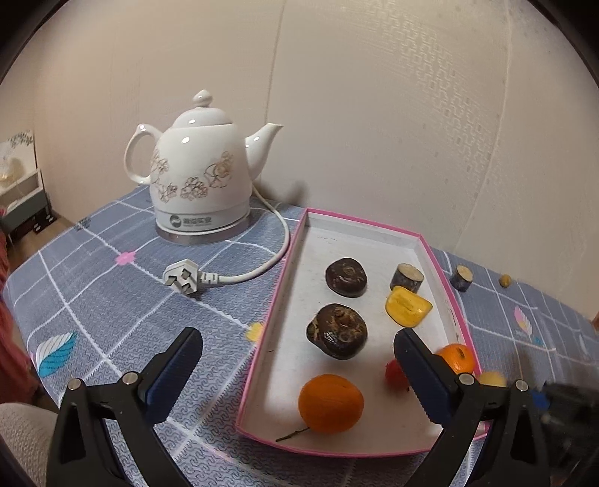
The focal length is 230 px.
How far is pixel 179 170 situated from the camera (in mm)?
225

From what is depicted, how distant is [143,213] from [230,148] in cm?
21.5

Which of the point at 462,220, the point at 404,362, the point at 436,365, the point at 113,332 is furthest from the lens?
the point at 462,220

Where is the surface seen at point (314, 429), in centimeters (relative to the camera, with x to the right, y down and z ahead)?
(1.0, 10.3, 11.3)

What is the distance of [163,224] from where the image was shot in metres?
0.274

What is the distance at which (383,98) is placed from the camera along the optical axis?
27.5 centimetres

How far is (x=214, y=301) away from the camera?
0.210 meters

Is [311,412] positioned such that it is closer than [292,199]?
Yes

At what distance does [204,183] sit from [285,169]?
192 mm

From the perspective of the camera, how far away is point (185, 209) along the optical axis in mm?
252

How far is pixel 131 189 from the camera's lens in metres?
0.541

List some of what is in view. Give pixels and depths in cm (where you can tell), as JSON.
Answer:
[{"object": "dark stub", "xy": [407, 277], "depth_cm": 23.3}, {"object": "white flowered kettle", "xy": [198, 180], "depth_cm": 23.7}, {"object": "small red fruit", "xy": [395, 373], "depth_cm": 14.7}, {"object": "pink-rimmed white tray", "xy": [275, 311]}, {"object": "yellow wedge", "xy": [408, 312], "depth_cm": 20.0}]

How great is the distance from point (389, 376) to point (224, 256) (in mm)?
220

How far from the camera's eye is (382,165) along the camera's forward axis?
0.337 m

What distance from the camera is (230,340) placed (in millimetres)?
178

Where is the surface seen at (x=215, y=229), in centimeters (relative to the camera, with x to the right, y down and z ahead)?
(-10.9, -4.1, 28.7)

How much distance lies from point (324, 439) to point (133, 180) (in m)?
0.385

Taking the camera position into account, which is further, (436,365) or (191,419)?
(191,419)
